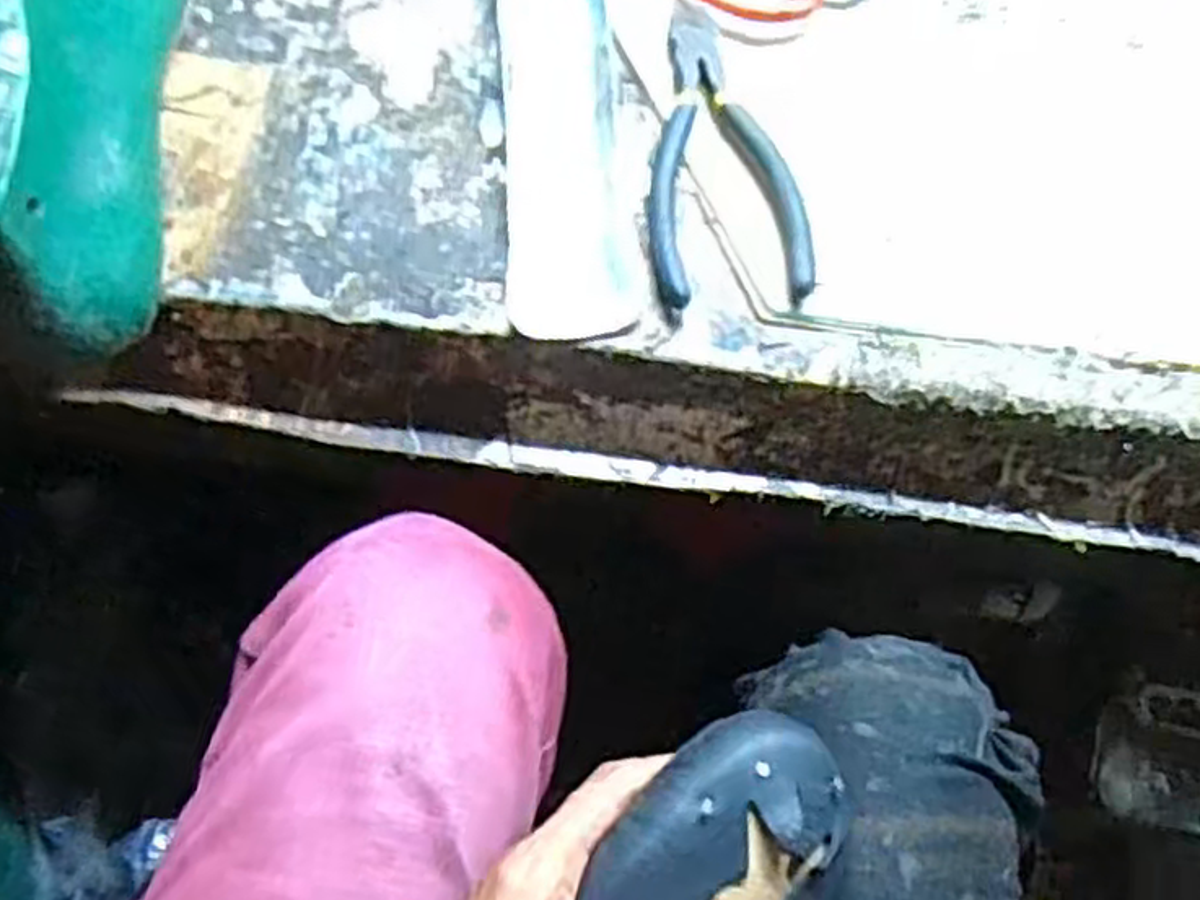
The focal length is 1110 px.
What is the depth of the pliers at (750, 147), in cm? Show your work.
Edge pixels: (680, 4), (799, 306)
Actual size across the line of sight: about 13.7 cm
Apparent size = sqrt((799 - 680)^2 + (306 - 4)^2) = 325 px
Distance = focal length * actual size / apparent size = 1110 * 13.7 / 325 = 46.8 cm
